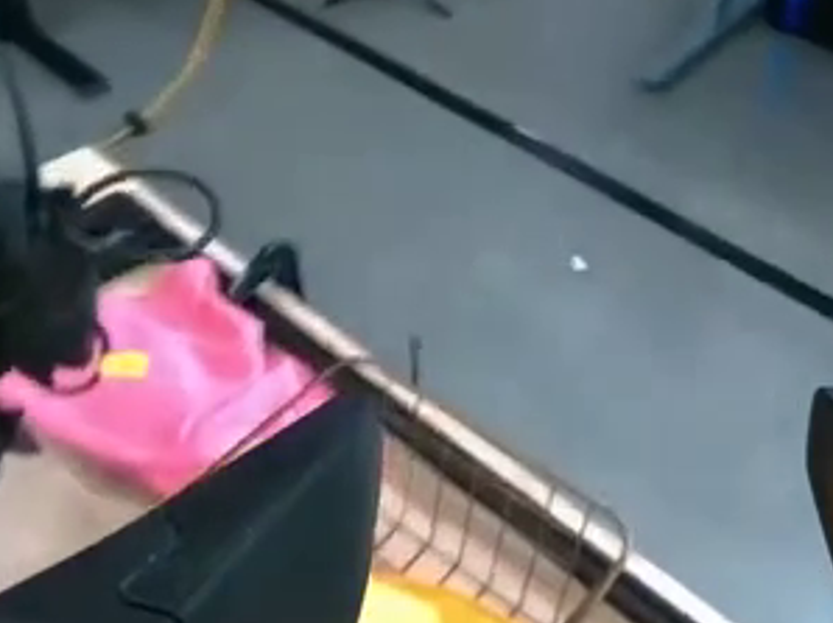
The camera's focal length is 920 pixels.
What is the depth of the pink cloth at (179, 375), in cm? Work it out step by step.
Physical size ≈ 15.5 cm
Edges: (85, 453), (251, 317)
Apparent size = √((251 − 85)² + (453 − 317)²) = 215 px
Depth = focal length × physical size / apparent size = 920 × 15.5 / 215 = 66.3 cm
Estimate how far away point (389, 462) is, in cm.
67.7
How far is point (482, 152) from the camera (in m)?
2.425
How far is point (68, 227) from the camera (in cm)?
51.6
